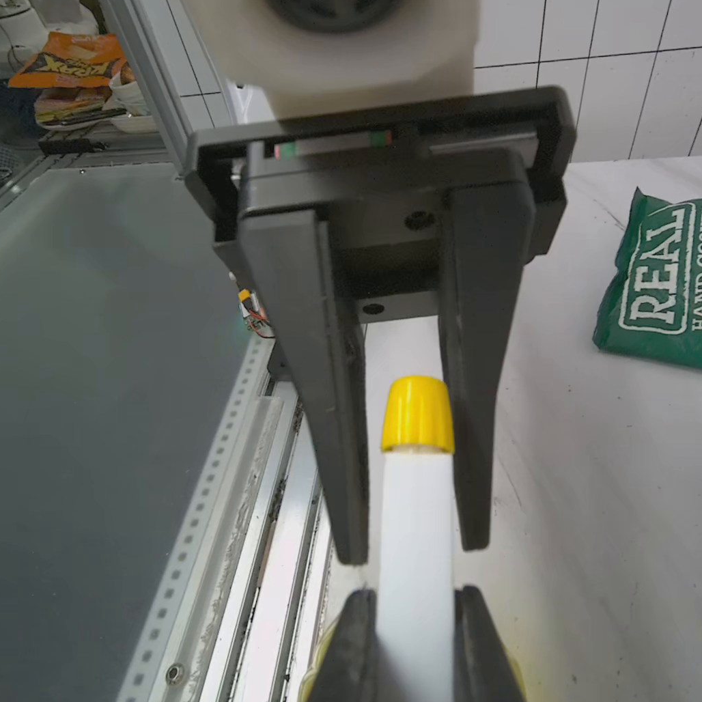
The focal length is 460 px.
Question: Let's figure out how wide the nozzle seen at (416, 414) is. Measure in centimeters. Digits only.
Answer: 1.4

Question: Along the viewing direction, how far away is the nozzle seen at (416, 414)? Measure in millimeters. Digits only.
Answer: 94

